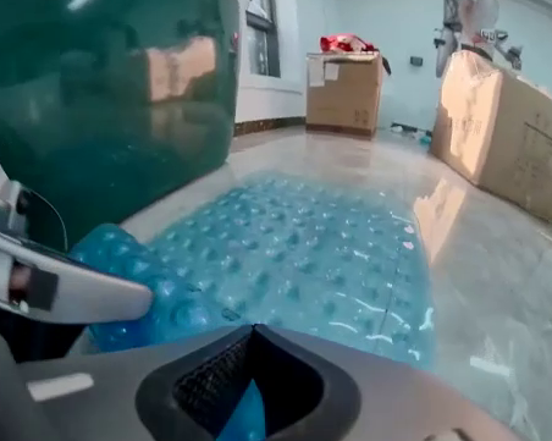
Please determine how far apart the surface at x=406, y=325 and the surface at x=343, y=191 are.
313 millimeters
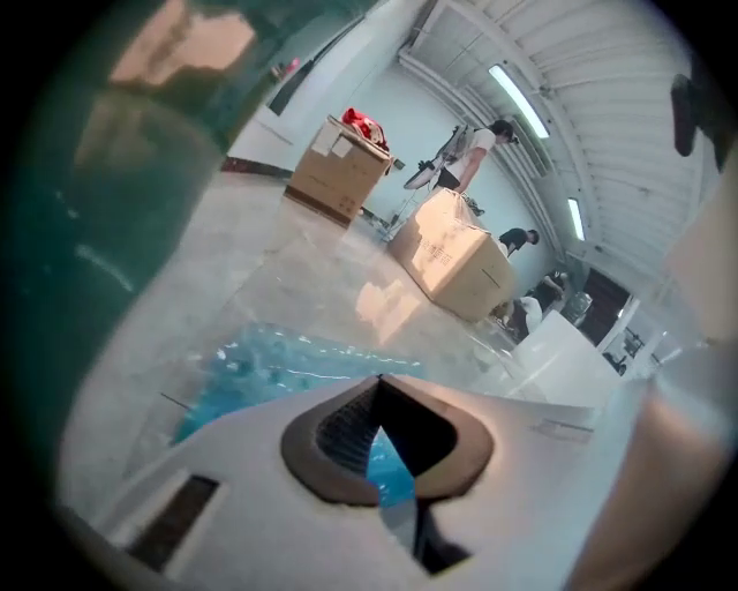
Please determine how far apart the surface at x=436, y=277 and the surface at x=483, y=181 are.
3110 millimeters
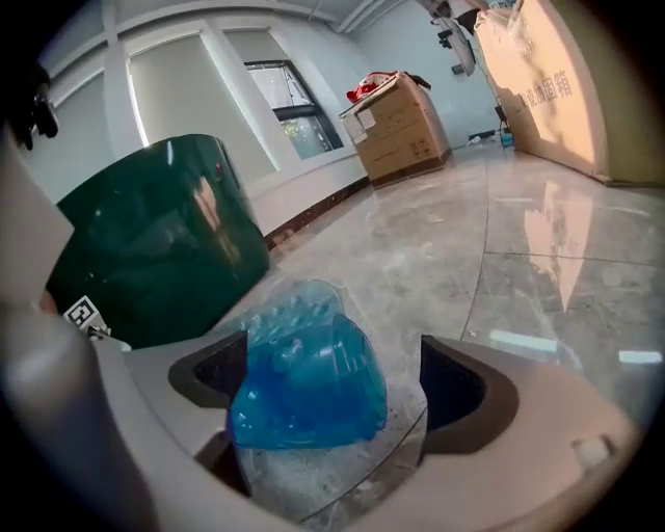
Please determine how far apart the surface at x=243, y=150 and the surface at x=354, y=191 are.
977 millimeters
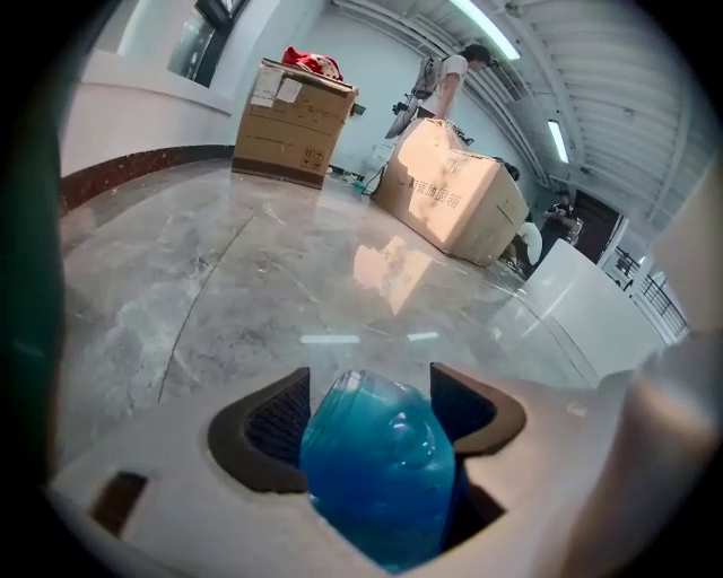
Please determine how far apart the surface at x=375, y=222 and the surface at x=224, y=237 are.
536 millimeters
